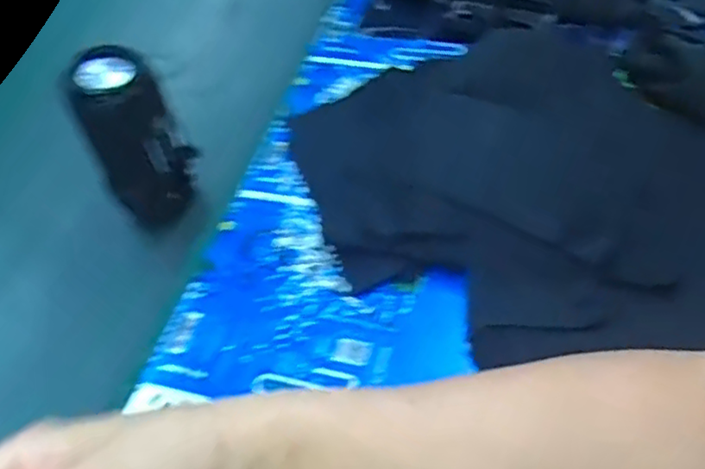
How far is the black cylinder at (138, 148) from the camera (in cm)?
50.6
